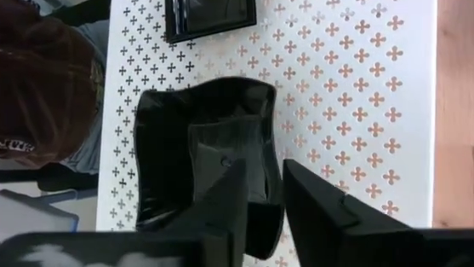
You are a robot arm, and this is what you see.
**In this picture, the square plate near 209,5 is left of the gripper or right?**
Left, as far as I can tell.

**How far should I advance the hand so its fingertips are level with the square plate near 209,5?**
It's 9.9 cm.

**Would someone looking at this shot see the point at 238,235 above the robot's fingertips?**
No.

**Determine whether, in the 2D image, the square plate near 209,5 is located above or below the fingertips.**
In the 2D image, the square plate near 209,5 is above the fingertips.

